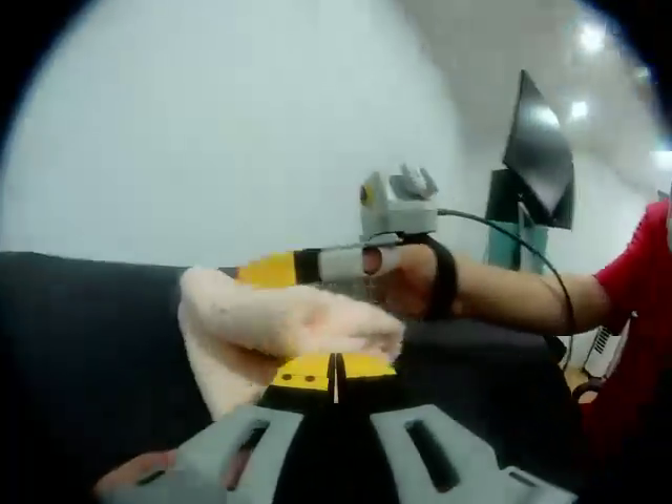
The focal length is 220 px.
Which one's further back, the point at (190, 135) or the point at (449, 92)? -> the point at (449, 92)
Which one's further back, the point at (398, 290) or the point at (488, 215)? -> the point at (488, 215)
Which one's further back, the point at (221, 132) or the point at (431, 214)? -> the point at (221, 132)
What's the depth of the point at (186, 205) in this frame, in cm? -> 39.0 centimeters
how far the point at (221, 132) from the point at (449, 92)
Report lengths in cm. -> 196.7 centimeters
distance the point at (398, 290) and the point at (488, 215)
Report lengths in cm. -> 123.5 centimeters
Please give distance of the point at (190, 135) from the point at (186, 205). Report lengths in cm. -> 15.5 centimeters
